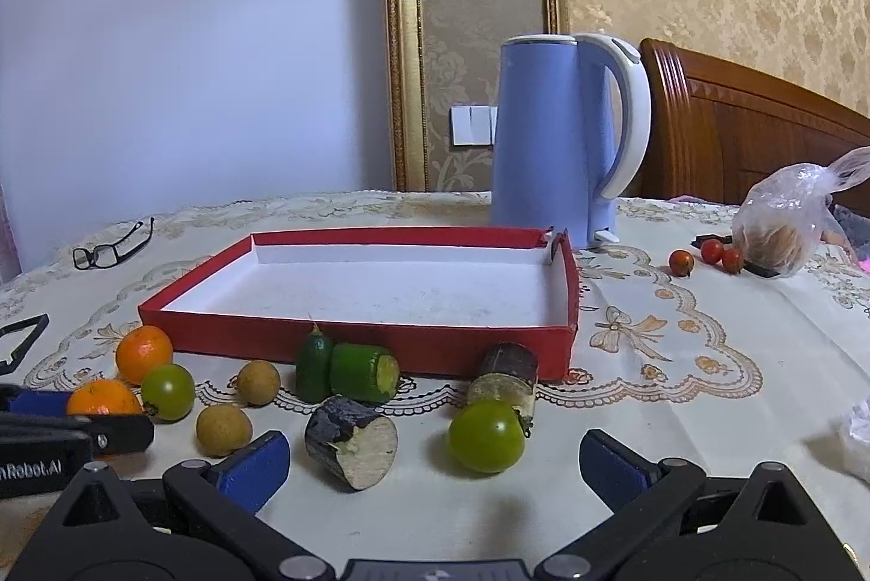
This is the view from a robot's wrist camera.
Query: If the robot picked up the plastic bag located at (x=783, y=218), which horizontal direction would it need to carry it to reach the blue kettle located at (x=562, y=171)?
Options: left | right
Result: left
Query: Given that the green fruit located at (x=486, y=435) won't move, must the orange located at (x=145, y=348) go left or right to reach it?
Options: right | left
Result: right
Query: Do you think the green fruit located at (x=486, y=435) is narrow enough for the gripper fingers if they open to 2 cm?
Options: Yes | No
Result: No
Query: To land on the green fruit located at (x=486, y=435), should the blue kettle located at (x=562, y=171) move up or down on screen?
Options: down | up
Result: down
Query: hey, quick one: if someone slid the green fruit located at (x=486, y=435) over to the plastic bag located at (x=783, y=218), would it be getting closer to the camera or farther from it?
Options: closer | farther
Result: farther
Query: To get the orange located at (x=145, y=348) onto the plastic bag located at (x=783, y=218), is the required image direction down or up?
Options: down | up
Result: up
